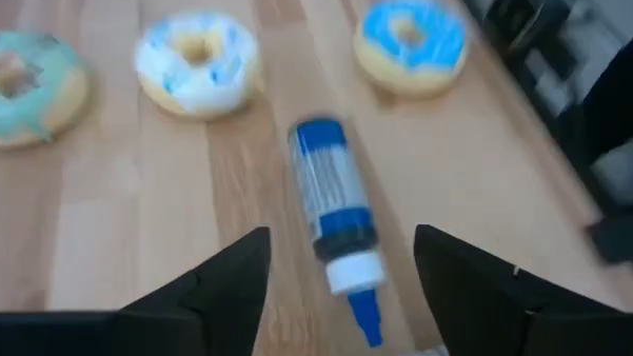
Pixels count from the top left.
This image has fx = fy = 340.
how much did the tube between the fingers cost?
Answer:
Can't tell the price from the photo.
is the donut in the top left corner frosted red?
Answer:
No, its frosting is mint green.
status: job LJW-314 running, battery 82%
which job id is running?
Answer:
LJW-314
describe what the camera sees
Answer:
A blue and white tube with a pointed tip lies on a wooden surface between two dark gripper fingers, with three frosted donuts beyond it.
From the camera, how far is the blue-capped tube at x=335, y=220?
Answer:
approximately 16.8 cm
